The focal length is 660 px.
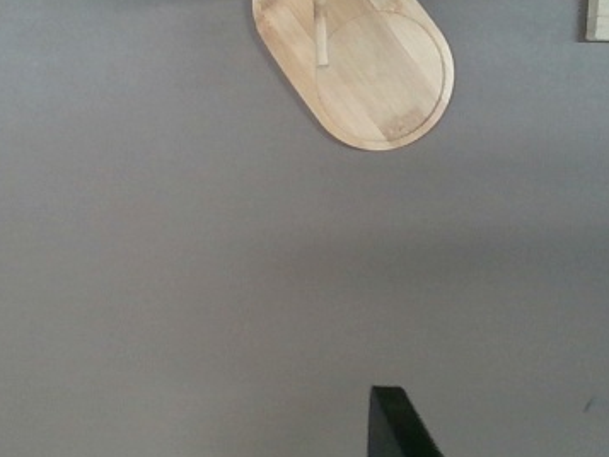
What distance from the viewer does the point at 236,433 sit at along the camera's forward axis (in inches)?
27.03

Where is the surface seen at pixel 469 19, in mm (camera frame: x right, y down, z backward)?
(154, -196, -631)

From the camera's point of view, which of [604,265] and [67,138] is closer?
[67,138]

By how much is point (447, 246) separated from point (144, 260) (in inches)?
11.70

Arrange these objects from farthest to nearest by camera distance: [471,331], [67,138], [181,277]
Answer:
[471,331], [181,277], [67,138]

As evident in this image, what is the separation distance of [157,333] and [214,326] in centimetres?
5.7

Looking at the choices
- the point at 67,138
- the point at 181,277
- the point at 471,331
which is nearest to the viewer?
the point at 67,138

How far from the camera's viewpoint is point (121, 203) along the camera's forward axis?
2.055ft

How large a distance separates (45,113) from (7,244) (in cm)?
13.5

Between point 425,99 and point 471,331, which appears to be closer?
point 425,99

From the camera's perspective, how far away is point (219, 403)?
678 mm

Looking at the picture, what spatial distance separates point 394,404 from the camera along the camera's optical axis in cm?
14.6

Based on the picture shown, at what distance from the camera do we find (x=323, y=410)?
692 mm

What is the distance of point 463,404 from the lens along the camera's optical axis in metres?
0.707

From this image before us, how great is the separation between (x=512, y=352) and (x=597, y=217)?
15.6cm

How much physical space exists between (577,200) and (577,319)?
120mm

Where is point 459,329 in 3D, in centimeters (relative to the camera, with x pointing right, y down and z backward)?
(15.1, 9.9, -69.1)

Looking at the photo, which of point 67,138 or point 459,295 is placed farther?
point 459,295

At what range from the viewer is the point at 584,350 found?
0.710m

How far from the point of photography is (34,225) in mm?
620

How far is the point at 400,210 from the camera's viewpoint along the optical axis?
2.165ft

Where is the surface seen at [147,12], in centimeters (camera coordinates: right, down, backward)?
(-14.6, -20.2, -59.4)

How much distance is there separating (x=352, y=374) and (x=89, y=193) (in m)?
0.317
